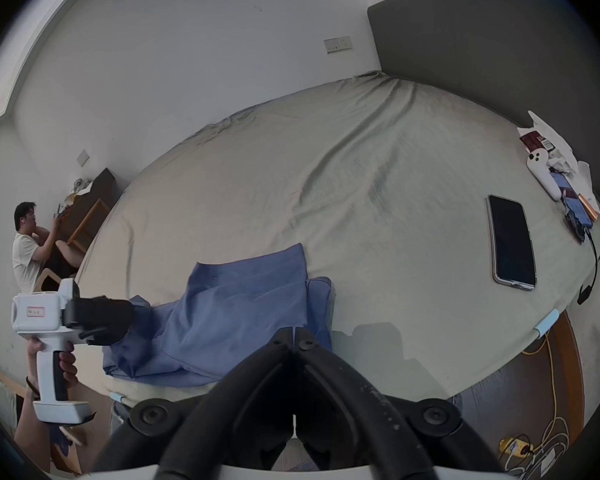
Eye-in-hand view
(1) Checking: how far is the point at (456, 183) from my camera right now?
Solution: 27.7 cm
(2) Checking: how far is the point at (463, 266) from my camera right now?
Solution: 19.9 cm
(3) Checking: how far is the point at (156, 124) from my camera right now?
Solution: 105.9 cm
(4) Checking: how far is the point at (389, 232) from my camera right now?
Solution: 26.3 cm
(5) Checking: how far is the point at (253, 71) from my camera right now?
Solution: 96.5 cm
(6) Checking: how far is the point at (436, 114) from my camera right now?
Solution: 45.0 cm
